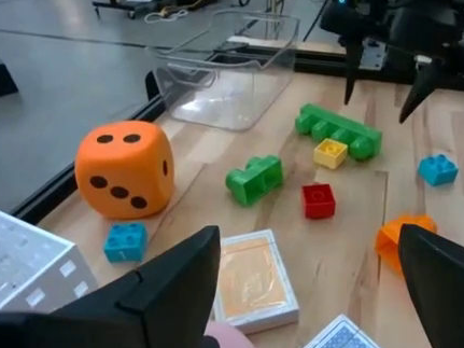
gripper axis vs the green brick at (319,122): inside 30 mm? (yes/no) -> no
gripper axis vs the yellow brick at (332,149): inside 40 mm? (yes/no) -> no
From the wrist camera view, how far is the orange die at (123,163) from the fingertips in mm? No need to be exact. Leave out the unit. -> 281
What forward distance along the gripper's axis separates the fingertips from the green brick at (319,122) in mm? No need to be exact. Leave out the unit. -> 388
